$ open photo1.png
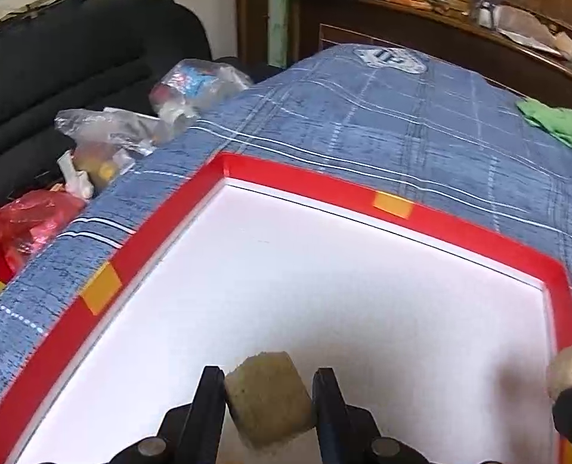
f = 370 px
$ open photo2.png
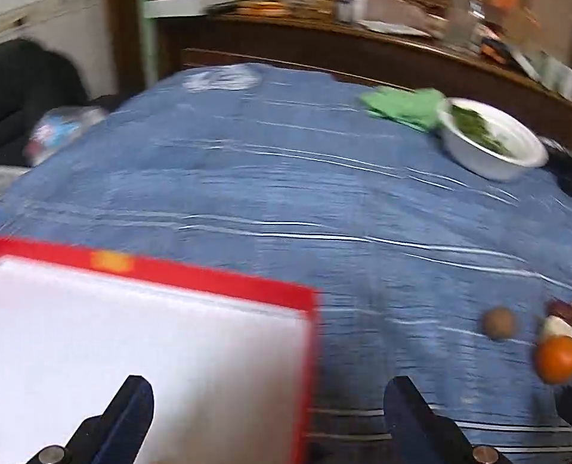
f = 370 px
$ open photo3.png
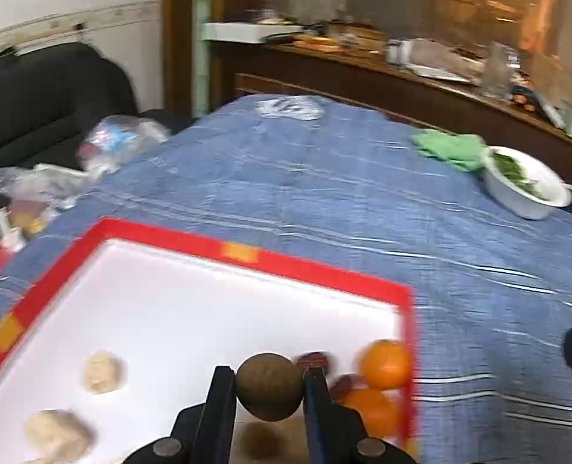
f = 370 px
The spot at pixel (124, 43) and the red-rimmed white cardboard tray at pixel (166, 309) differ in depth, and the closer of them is the red-rimmed white cardboard tray at pixel (166, 309).
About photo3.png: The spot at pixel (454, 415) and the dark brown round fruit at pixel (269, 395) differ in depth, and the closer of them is the dark brown round fruit at pixel (269, 395).
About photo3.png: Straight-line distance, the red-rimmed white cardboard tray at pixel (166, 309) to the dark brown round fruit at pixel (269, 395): 15.9cm.
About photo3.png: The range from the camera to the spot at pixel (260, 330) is 23.4cm.
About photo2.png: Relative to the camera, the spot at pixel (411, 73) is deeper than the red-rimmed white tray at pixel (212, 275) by 49.5cm.
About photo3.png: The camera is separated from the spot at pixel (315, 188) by 38.0cm.
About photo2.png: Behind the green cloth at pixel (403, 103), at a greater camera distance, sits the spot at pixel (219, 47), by 38.8cm.
